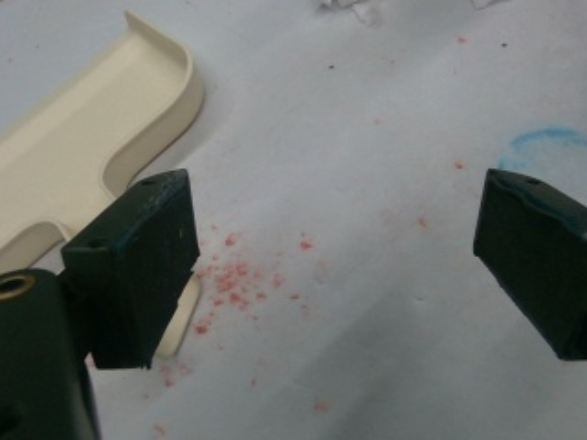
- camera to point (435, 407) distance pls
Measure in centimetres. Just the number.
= 12.1
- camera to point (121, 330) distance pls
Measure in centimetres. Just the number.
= 7.6
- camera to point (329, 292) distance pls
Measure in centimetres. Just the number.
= 14.7
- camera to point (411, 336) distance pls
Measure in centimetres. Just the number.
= 13.2
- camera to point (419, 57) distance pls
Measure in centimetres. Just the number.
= 18.8
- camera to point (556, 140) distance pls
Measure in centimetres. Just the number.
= 15.0
